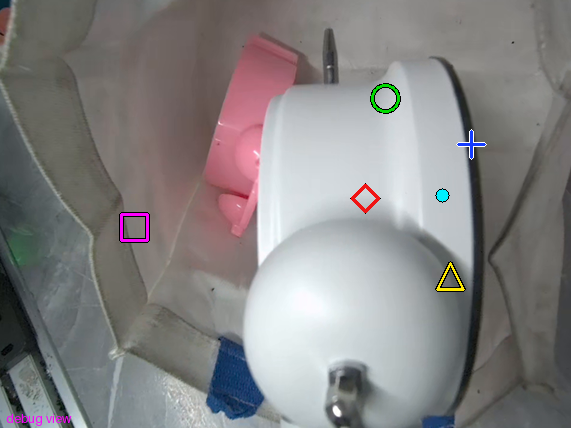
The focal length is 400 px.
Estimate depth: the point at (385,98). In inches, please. 4.6
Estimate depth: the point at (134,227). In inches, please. 8.8
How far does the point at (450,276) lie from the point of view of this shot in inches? 3.9
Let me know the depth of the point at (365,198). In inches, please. 4.4
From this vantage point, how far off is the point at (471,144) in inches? 4.2
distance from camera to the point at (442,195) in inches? 4.1
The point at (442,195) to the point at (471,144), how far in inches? 0.6
